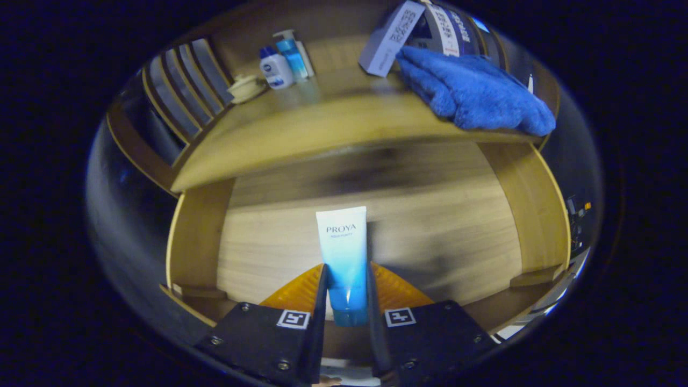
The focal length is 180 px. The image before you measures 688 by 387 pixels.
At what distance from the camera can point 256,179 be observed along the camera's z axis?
307mm

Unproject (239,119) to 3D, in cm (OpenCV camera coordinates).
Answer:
(-18.4, -15.7, 22.5)

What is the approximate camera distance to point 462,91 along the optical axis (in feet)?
0.292

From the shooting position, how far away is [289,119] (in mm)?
176

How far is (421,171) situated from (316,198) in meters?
0.168

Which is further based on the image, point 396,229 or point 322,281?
point 396,229

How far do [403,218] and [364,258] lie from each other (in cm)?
10.6

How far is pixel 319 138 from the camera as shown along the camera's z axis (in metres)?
0.143

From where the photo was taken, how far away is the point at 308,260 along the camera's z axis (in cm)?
21.2

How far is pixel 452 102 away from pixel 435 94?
0.018 meters

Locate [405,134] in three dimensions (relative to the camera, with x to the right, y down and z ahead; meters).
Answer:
(0.046, -0.062, 0.130)

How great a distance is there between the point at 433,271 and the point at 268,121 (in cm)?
29.6

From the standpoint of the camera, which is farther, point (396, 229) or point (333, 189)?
point (333, 189)

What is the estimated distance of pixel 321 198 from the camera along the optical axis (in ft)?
0.853

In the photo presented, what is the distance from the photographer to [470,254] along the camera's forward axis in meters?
0.176

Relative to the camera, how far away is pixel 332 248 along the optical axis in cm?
13.8

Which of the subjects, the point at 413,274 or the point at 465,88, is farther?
the point at 413,274

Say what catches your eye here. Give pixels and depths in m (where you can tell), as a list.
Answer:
- tube (342, 258): 0.136 m
- open drawer (430, 236): 0.202 m
- small bottles (282, 62)
- desk (301, 129): 0.158 m
- blue towel (473, 91): 0.085 m
